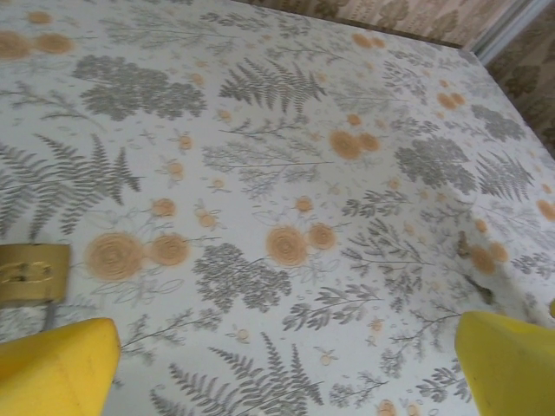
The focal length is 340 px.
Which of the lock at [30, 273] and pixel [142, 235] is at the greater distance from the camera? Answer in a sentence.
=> Pixel [142, 235] is the farther one.
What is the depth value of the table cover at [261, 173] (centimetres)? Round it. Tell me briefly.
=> 35cm or so.
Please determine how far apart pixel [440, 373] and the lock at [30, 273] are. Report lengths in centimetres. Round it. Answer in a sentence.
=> The distance is about 35cm.
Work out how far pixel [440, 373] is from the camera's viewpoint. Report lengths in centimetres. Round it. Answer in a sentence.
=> I'd estimate 31cm.
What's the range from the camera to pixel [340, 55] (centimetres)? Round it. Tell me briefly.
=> 53cm, roughly.
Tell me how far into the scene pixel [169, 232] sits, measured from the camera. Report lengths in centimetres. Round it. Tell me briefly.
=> Maybe 28cm.
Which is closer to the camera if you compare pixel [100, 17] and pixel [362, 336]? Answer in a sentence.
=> Pixel [362, 336] sits closer.
